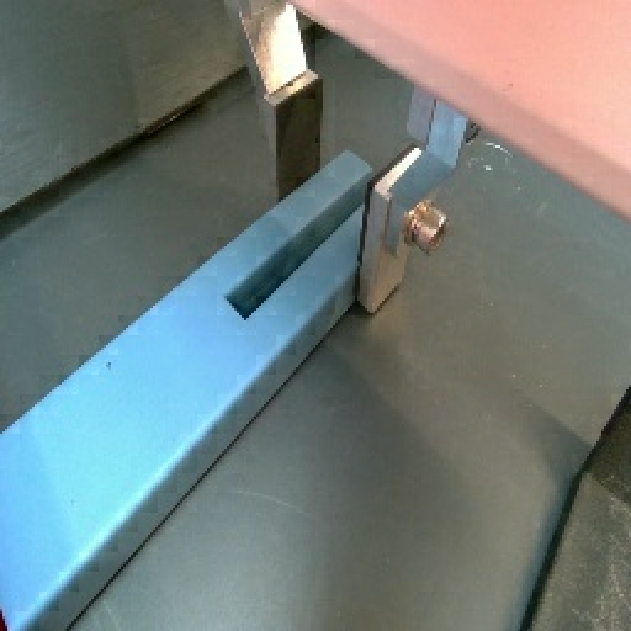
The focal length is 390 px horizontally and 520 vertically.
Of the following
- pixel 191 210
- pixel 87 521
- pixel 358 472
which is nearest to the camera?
pixel 87 521

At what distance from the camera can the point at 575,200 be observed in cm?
16.9

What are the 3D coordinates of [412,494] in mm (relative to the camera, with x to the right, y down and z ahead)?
(29, 37, 108)

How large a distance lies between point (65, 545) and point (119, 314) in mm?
71

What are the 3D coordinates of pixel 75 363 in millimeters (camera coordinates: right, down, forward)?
(-80, 12, 132)

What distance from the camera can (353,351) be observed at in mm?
132

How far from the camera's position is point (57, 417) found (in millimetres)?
98

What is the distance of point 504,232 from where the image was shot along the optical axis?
0.160 metres

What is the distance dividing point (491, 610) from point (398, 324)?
0.069 metres

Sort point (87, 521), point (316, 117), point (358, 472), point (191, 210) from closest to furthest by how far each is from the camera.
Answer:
point (87, 521)
point (358, 472)
point (316, 117)
point (191, 210)

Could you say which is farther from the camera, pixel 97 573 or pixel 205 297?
pixel 205 297

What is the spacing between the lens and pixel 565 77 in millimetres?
50

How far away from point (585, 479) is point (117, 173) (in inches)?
8.03

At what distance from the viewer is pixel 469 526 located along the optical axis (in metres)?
0.104

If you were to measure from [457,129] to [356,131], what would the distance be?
11.3 centimetres

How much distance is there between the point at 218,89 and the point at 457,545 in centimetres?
20.1

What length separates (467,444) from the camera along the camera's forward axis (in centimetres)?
11.5

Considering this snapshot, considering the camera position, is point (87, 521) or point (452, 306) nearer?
point (87, 521)

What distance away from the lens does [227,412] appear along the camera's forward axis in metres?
0.105

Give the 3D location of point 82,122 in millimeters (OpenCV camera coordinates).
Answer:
(-103, -67, 175)

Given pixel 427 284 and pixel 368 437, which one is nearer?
pixel 368 437

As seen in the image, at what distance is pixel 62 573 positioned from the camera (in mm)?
83

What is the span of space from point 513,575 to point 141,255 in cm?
15.1
